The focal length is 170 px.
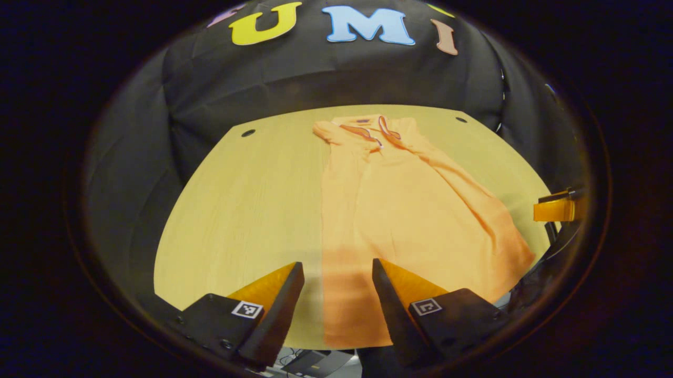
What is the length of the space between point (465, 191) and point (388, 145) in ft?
0.70

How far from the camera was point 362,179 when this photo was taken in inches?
10.84

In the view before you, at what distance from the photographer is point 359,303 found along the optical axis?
0.14 metres

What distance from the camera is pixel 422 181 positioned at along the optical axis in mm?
256

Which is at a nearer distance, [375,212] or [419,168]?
[375,212]

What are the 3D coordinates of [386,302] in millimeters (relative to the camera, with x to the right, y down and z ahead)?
(33, 82, 85)

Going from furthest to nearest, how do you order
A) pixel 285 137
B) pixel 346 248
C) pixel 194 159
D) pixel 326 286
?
pixel 194 159, pixel 285 137, pixel 346 248, pixel 326 286

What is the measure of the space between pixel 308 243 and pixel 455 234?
0.19 m

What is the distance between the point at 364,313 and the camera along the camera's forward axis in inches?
5.01

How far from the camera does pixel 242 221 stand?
0.766 ft

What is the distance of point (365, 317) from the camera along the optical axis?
12.3 cm

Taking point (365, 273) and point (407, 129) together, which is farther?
point (407, 129)

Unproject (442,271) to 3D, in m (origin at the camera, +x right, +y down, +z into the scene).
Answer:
(0.122, 0.104, 0.144)

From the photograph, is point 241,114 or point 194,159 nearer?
point 241,114

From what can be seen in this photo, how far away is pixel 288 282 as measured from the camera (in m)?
0.10

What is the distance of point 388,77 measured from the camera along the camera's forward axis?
55.0 centimetres

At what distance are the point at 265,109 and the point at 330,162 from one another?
575 millimetres

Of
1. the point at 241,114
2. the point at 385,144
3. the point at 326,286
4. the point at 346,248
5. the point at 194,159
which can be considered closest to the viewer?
the point at 326,286

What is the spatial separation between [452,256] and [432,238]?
1.59 inches

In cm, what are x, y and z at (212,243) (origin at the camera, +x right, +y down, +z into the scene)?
(-19.6, 9.3, 20.3)

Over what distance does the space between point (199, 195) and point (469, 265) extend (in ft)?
1.73

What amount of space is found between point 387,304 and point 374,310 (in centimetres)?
7.2

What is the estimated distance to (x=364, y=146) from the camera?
1.172ft
